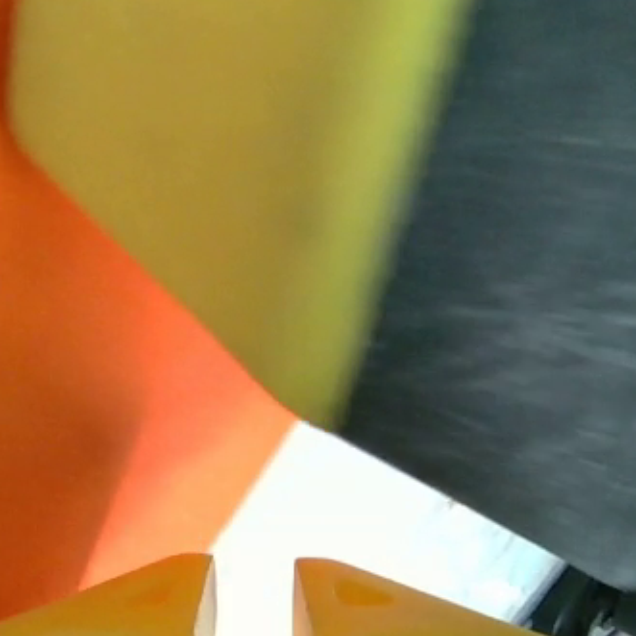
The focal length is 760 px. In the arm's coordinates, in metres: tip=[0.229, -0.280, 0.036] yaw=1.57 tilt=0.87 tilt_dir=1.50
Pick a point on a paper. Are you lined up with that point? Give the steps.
Paper: pixel (72, 406)
Spot straight below the gripper: (135, 508)
Error right in the image ≈ -0.008 m
Error up in the image ≈ 0.022 m
Image right, in the arm's axes = (cos(yaw), sin(yaw)) = (cos(1.57), sin(1.57)) = (0.001, 1.000)
Image up, in the arm's axes = (-sin(yaw), cos(yaw)) = (-1.000, 0.001)
Move = error right × image right + error up × image up = -0.008 × (0.001, 1.000) + 0.022 × (-1.000, 0.001) = (-0.022, -0.008) m
New position = tip + move = (0.229, -0.280) + (-0.022, -0.008) = (0.207, -0.288) m
Length of the move = √((-0.022)² + (-0.008)²) = 0.023 m
Lined up (within 0.02 m)? 0.023 ≥ 0.02, so no
